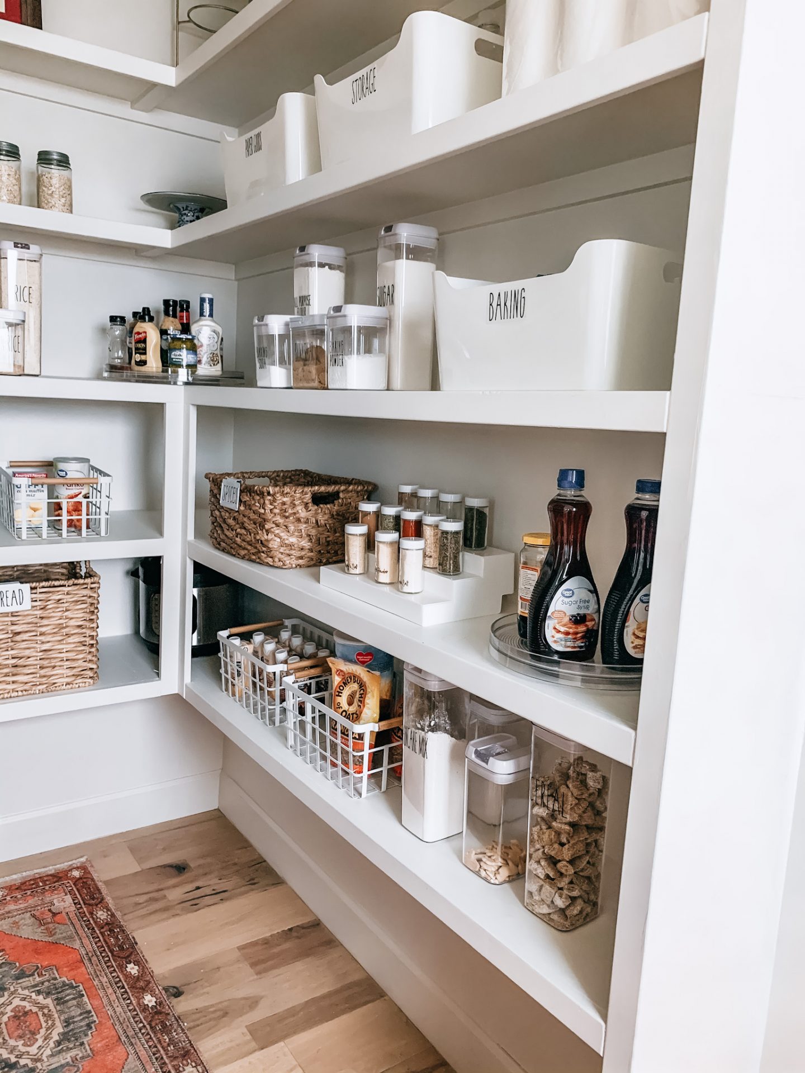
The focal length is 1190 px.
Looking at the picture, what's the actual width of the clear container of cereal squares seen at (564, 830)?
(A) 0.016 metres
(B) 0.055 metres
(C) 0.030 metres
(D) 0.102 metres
D
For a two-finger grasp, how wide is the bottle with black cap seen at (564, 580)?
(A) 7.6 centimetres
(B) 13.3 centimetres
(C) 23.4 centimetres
A
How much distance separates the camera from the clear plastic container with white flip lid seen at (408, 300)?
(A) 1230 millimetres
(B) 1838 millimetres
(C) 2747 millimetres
B
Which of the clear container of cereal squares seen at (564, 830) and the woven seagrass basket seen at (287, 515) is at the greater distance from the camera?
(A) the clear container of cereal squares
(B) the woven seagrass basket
B
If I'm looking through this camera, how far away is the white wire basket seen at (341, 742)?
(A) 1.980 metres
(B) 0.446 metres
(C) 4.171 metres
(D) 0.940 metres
A
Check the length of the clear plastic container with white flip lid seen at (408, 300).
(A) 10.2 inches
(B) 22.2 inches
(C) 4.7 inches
A
